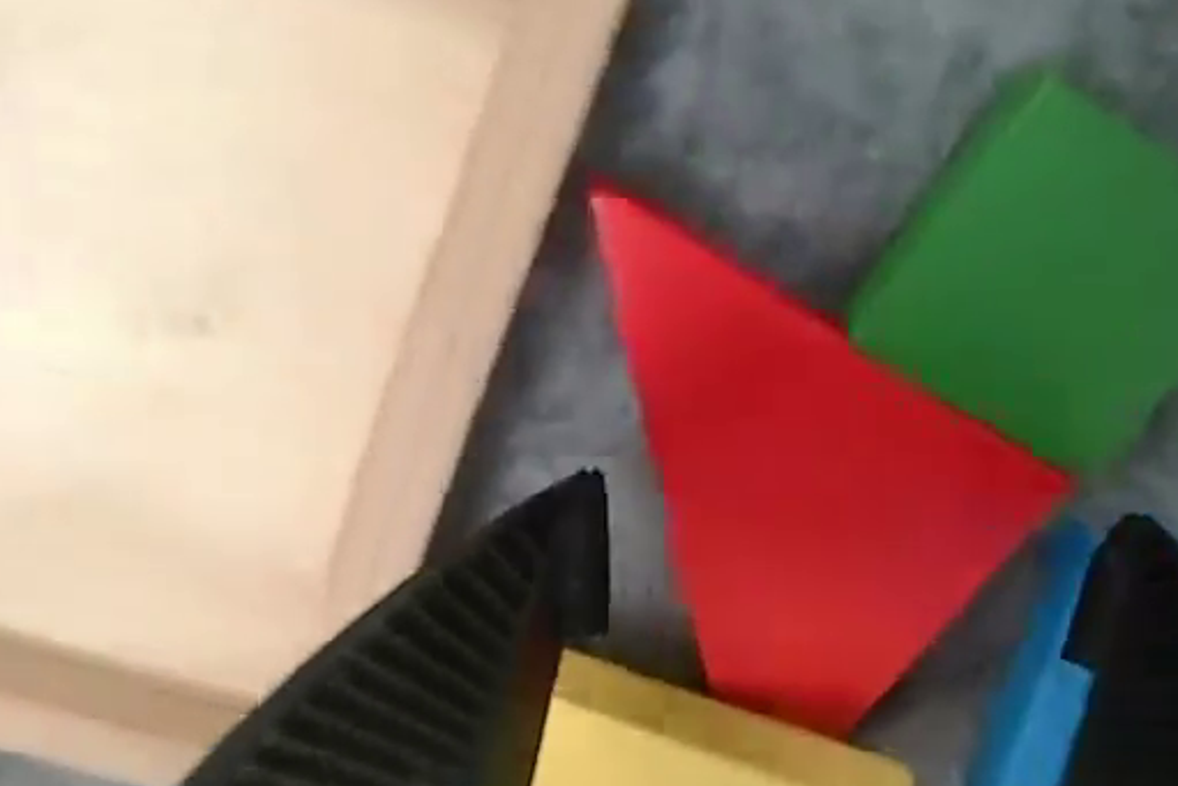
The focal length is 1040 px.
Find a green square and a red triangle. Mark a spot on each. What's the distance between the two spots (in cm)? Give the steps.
Green square: pixel (1070, 270), depth ≈ 11.8 cm
Red triangle: pixel (844, 508), depth ≈ 13.0 cm
Gap in the image plane ≈ 3.7 cm
Depth gap = 13.0 - 11.8 = 1.2 cm
Straight-line distance = √(gap in the image plane² + depth gap²) = √(3.7² + 1.2²) = 3.9 cm
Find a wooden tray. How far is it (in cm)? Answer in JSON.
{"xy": [261, 58], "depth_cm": 11.6}
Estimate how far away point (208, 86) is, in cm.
11.7
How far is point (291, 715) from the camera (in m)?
0.087
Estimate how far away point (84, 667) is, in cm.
14.2
